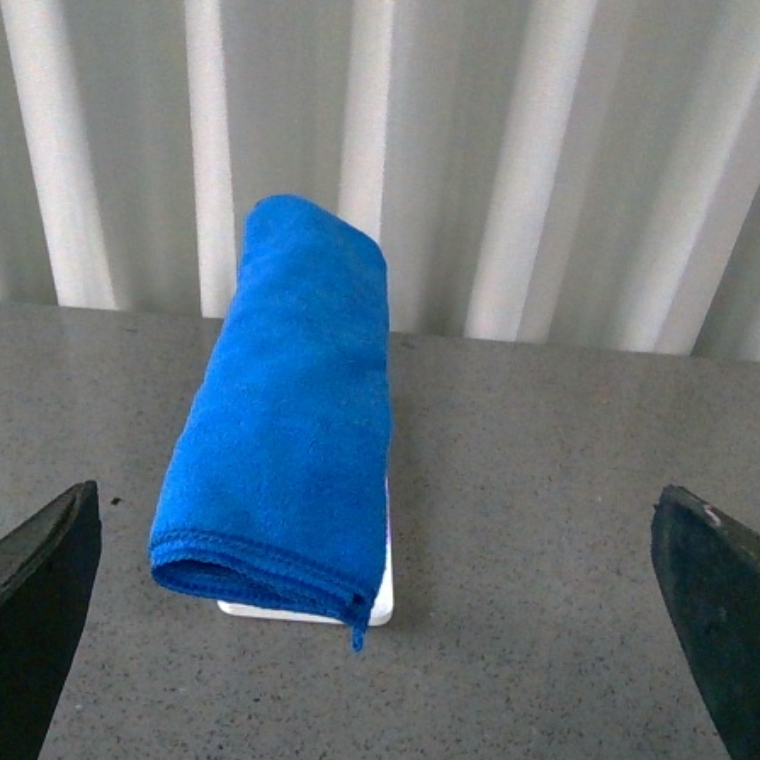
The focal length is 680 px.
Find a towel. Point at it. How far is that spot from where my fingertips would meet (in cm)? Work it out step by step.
Where the fingertips would meet: pixel (368, 511), depth ≈ 10.2 cm
Towel: pixel (269, 519), depth ≈ 28.1 cm
Ahead = object depth - fingertip depth = 28.1 - 10.2 = 17.9 cm
Right of the fingertips ≈ -2.5 cm
Down from the fingertips ≈ 4.1 cm
Straight-line distance = √(ahead² + right² + down²) = √(17.9² + (-2.5)² + 4.1²) = 18.5 cm
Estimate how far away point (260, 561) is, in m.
0.270
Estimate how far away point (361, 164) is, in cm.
62.7
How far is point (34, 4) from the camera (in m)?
0.554
